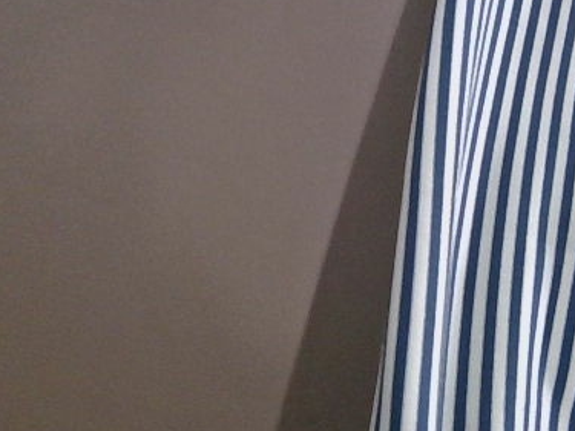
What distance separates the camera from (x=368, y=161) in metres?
0.214

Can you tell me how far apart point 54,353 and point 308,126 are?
9.6cm

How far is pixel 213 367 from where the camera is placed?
7.93 inches

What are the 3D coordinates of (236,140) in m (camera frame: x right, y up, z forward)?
(-0.015, 0.022, 0.215)

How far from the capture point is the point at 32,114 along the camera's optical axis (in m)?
0.217

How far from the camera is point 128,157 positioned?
214mm

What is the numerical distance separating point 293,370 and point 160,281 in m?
0.045

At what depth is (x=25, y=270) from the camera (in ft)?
0.680

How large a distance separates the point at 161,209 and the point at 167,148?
1.8cm

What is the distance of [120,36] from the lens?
0.730 ft

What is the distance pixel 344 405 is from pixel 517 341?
5.3 centimetres

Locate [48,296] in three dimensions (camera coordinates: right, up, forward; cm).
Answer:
(-6.6, -2.3, 20.6)

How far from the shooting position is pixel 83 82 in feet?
0.719

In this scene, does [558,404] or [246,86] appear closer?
[558,404]

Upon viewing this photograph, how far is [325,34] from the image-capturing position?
222 millimetres

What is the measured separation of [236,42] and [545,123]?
9.9 centimetres

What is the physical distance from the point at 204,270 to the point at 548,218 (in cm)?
10.3

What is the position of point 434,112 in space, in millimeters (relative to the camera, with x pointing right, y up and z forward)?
(44, 31, 210)

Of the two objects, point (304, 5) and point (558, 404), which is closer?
point (558, 404)

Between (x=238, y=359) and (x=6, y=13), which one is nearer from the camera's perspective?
(x=238, y=359)

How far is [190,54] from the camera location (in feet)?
0.725
